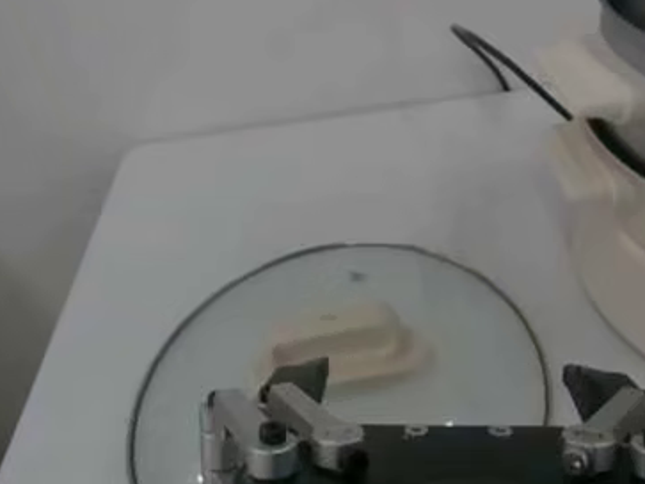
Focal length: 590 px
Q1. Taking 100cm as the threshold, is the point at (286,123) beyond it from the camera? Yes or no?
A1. No.

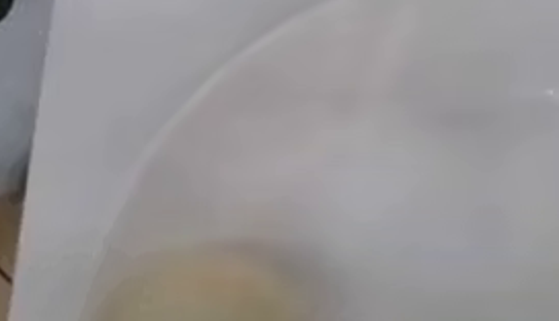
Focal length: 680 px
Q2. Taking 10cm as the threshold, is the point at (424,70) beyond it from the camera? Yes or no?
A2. Yes.

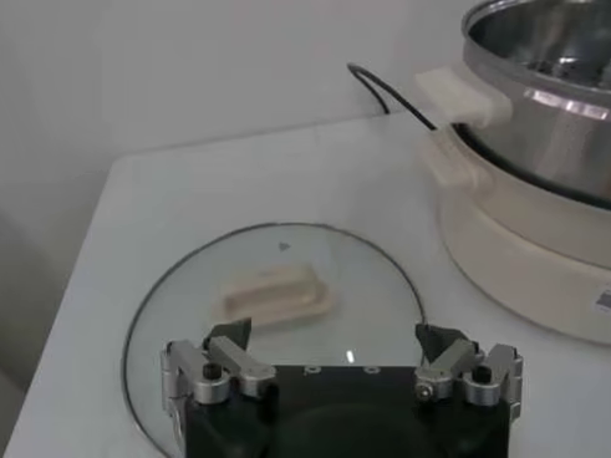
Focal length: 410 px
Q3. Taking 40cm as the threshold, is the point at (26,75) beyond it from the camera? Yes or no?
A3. Yes.

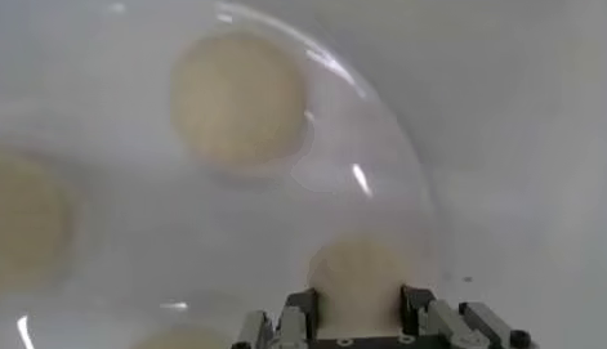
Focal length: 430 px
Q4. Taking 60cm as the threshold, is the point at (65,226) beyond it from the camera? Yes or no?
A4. No.

